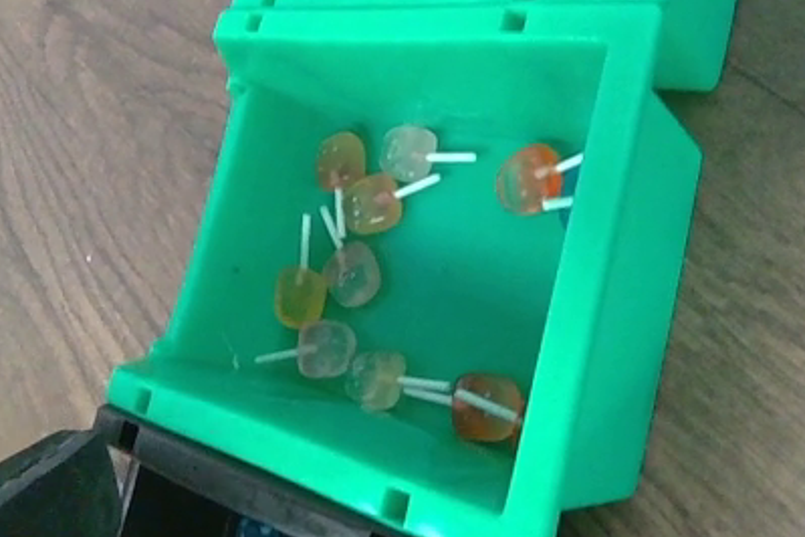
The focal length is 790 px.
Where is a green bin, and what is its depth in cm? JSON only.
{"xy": [339, 71], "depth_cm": 24.0}
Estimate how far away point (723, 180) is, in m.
0.23
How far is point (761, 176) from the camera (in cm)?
22.5
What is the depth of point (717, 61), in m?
0.23
